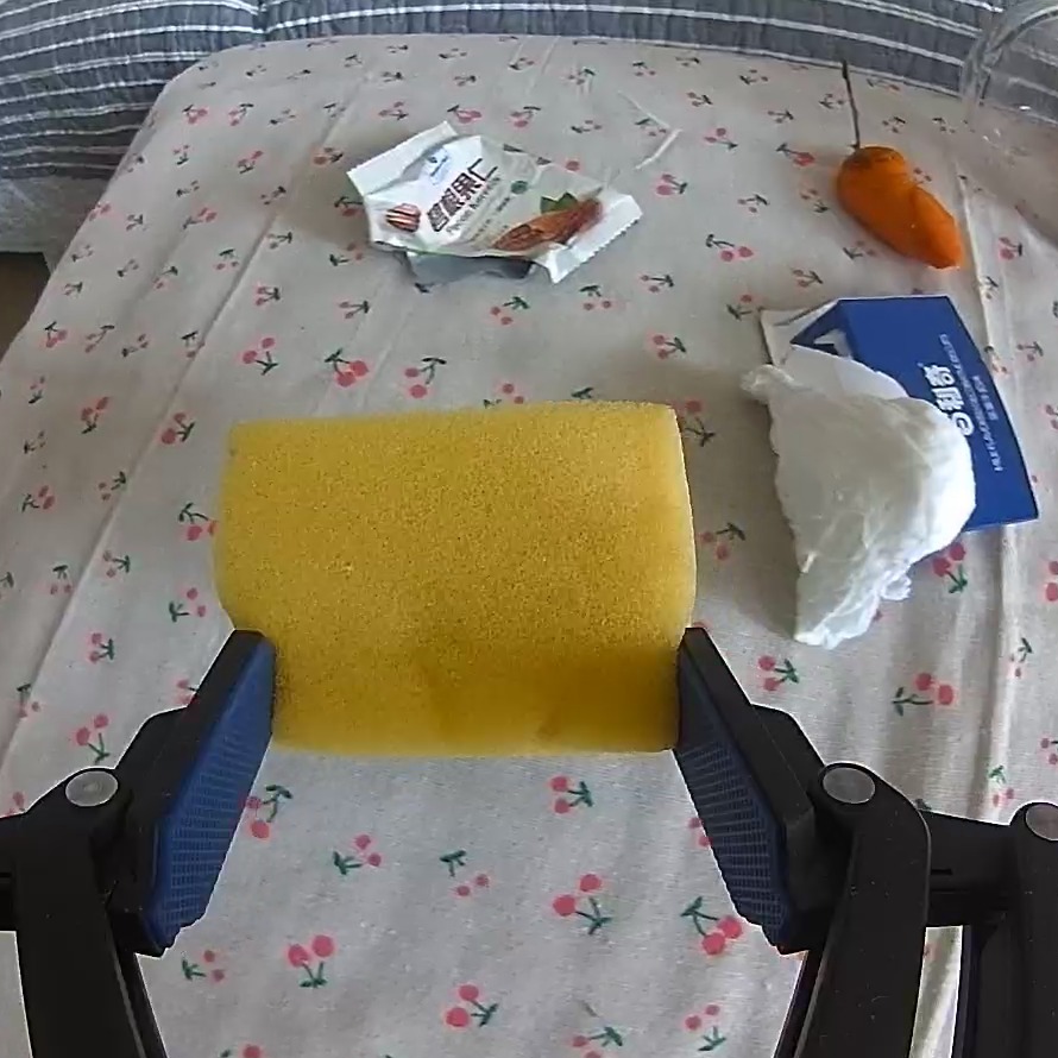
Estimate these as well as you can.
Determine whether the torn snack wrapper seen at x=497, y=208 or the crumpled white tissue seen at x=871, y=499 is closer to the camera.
the crumpled white tissue

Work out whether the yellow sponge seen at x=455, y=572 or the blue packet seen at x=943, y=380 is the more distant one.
the blue packet

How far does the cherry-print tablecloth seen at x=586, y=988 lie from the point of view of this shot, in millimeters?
153 millimeters

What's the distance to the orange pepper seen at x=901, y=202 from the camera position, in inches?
9.4 inches

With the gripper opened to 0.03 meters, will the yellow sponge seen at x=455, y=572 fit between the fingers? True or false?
false

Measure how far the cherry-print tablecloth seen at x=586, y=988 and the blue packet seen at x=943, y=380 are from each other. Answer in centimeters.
20.6 centimeters

